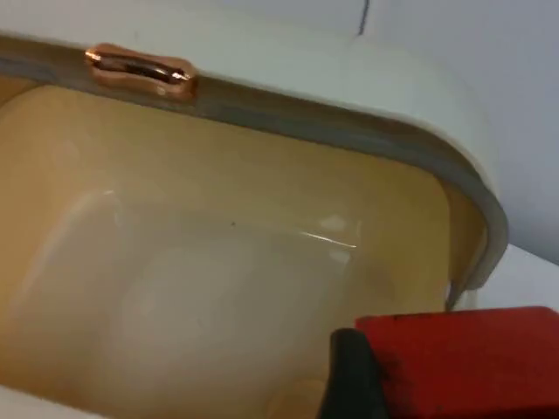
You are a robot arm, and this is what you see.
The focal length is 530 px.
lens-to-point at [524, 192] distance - 48.2 cm
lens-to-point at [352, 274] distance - 44.8 cm
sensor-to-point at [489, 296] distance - 46.3 cm
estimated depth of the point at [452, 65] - 42.4 cm
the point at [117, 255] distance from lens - 45.7 cm
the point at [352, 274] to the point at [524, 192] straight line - 17.7 cm
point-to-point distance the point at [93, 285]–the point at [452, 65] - 34.0 cm
